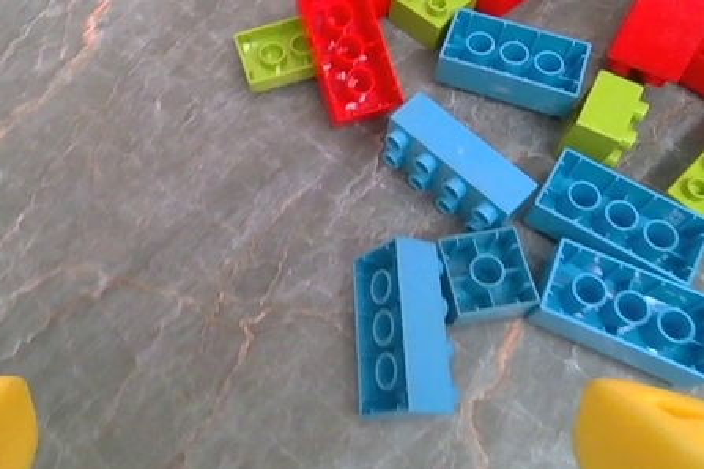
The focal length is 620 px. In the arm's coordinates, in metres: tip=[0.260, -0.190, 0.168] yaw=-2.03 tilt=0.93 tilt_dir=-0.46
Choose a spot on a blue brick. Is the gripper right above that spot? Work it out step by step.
Blue brick: pixel (400, 326)
Spot straight below the gripper: (313, 462)
Offset right in the image ~ 0.033 m
Offset up in the image ~ 0.044 m
Image right, in the arm's axes = (cos(yaw), sin(yaw)) = (cos(-2.03), sin(-2.03)) = (-0.443, -0.896)
Image up, in the arm's axes = (-sin(yaw), cos(yaw)) = (0.896, -0.443)
Move = offset right * image right + offset up * image up = 0.033 * (-0.443, -0.896) + 0.044 * (0.896, -0.443) = (0.025, -0.049) m
New position = tip + move = (0.260, -0.190) + (0.025, -0.049) = (0.285, -0.239) m
Length of the move = sqrt(0.025**2 + (-0.049)**2) = 0.055 m
Lined up (within 0.02 m)? 0.055 >= 0.02, so no
